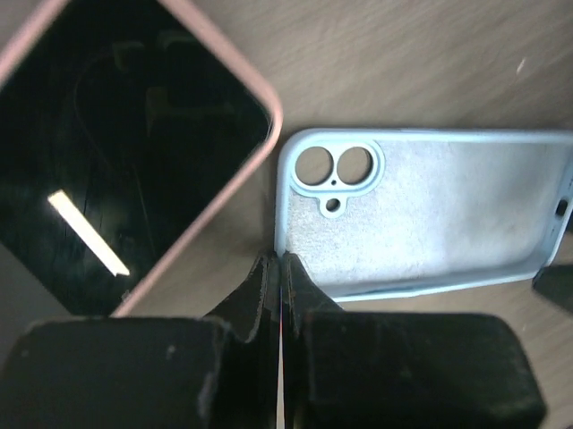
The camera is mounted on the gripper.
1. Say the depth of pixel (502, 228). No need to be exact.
175 mm
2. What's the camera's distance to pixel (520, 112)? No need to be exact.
159 mm
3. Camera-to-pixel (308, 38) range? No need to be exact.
126 mm
